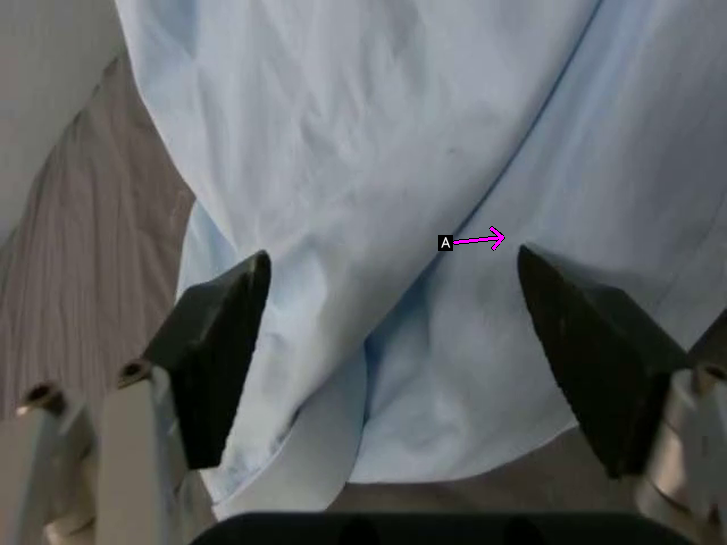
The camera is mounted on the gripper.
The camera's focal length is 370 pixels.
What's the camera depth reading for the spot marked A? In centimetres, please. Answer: 13.3
